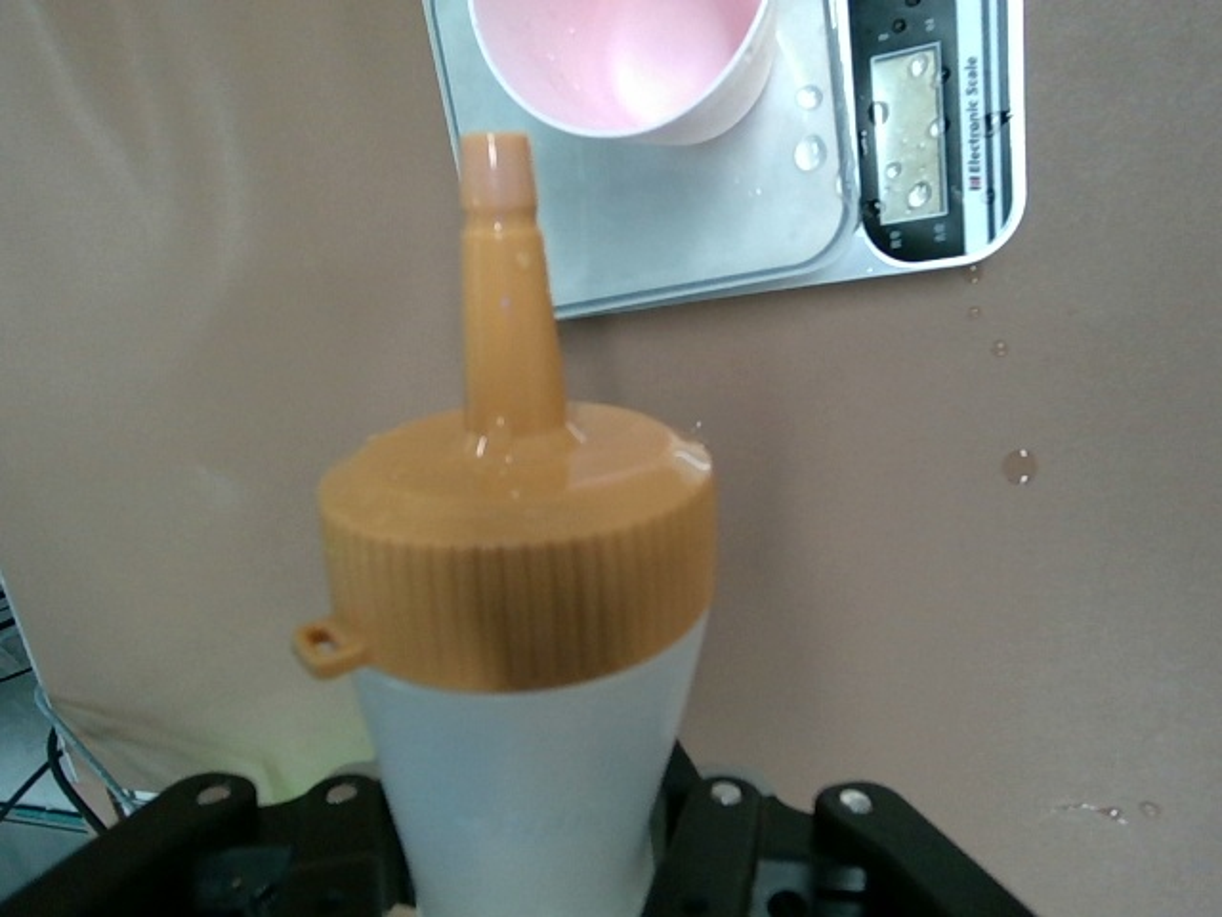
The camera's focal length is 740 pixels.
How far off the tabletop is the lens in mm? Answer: 306 millimeters
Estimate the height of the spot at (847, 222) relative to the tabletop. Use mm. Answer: 34 millimeters
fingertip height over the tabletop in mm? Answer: 176 millimeters
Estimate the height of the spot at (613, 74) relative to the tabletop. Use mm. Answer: 34 millimeters
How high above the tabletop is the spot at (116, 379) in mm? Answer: 0 millimeters
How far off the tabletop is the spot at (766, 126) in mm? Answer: 35 millimeters
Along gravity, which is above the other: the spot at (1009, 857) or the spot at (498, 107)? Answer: the spot at (498, 107)
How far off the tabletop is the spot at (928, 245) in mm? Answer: 20 millimeters
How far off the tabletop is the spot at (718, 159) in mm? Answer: 36 millimeters
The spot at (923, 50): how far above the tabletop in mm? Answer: 20 millimeters
